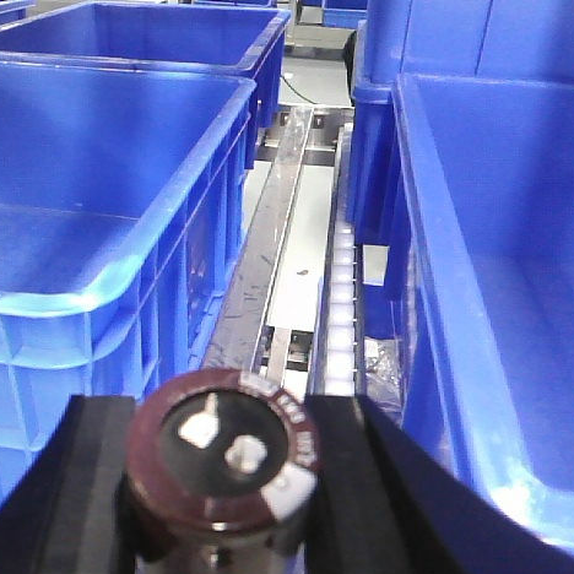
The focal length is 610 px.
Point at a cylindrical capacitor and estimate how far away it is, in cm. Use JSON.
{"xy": [222, 459], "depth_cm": 8.5}
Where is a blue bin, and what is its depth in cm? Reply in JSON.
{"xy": [37, 252], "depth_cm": 59.6}
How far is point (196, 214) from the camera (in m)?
0.394
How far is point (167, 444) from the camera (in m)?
0.086
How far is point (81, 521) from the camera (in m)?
0.079
